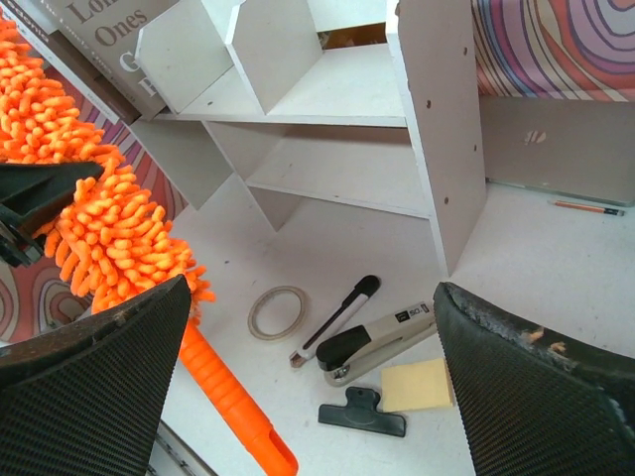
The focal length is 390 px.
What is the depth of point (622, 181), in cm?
50.3
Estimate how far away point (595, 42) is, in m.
0.59
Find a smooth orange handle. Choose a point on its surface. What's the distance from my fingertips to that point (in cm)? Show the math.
Where the fingertips would meet: pixel (312, 288), depth ~ 14.9 cm
Smooth orange handle: pixel (236, 407), depth ~ 26.9 cm
Forward = object depth - fingertip depth = 26.9 - 14.9 = 12.0 cm
Right of the fingertips ~ -5.3 cm
Down from the fingertips ~ 9.6 cm
Total distance = sqrt(forward**2 + right**2 + down**2) = sqrt(12.0**2 + (-5.3)**2 + 9.6**2) = 16.3 cm
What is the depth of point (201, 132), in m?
0.82
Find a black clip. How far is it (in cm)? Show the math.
Position in the image: (360, 416)
Edges: (360, 430), (368, 389)
Size in the image = sqrt((368 - 360)**2 + (430 - 389)**2) = 42 px
True size ~ 4.3 cm
Depth = focal length * true size / size in the image = 390 * 4.3 / 42 = 39.9 cm
